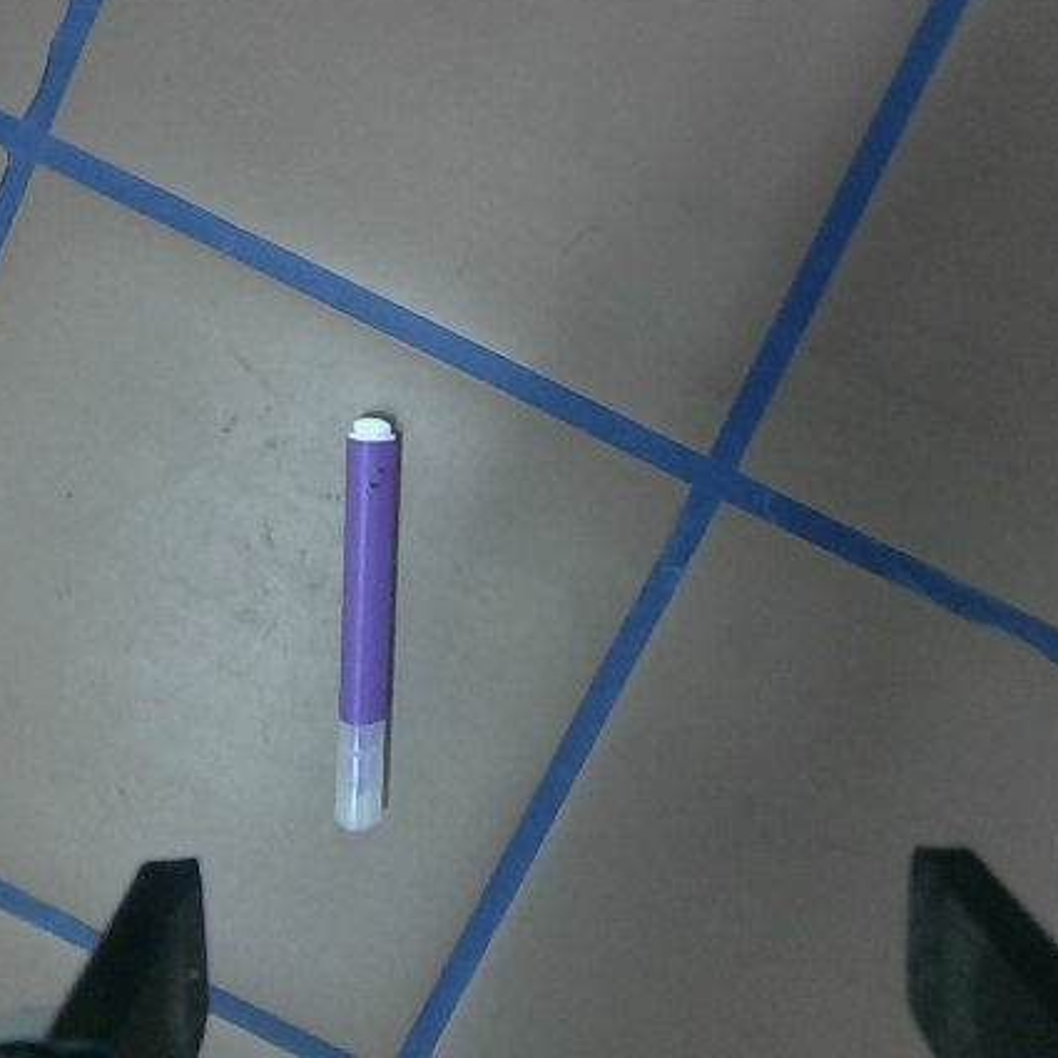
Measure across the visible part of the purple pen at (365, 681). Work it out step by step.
Real size ≈ 13.6 cm
Opposite edges: (361, 830), (374, 420)
Size in pixels = √((374 - 361)² + (830 - 420)²) = 410 px
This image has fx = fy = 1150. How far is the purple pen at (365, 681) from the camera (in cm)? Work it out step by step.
Depth = focal length · real size / size in pixels = 1150 · 13.6 / 410 = 38.1 cm
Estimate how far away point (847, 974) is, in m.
0.385
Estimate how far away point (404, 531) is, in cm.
37.5
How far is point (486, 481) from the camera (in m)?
0.371
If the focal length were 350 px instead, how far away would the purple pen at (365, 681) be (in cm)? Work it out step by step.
Depth = focal length · real size / size in pixels = 350 · 13.6 / 410 = 11.6 cm
